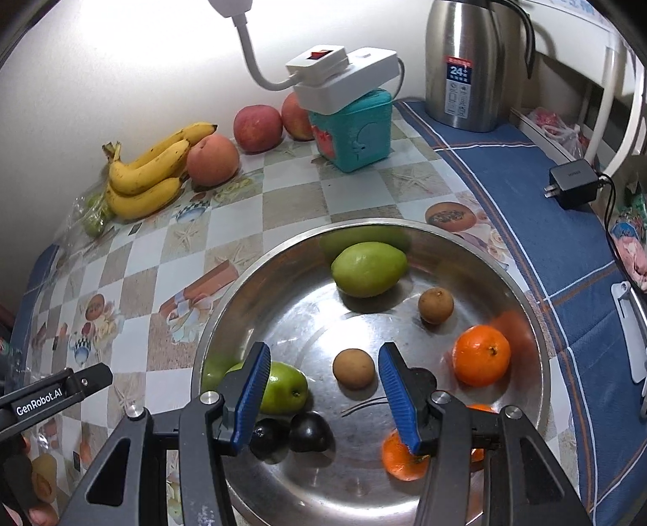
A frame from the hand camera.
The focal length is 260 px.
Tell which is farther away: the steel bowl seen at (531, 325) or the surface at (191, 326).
surface at (191, 326)
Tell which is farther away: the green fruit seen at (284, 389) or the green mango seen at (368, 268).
green mango
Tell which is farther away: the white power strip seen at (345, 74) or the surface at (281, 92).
surface at (281, 92)
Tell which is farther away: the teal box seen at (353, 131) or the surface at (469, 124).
surface at (469, 124)
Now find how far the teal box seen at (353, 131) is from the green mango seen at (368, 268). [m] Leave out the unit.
0.153
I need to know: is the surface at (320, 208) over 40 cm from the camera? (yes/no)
No.
